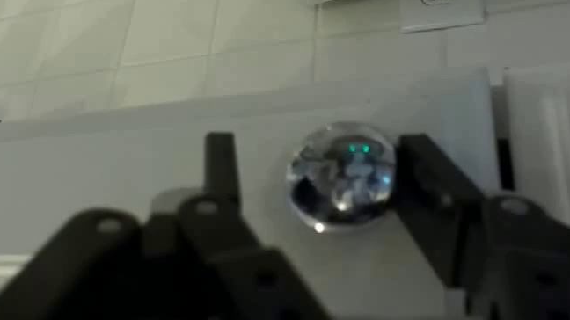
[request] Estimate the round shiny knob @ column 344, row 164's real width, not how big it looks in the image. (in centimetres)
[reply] 2.9 centimetres
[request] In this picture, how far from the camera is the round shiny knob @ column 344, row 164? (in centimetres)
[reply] 17.5 centimetres
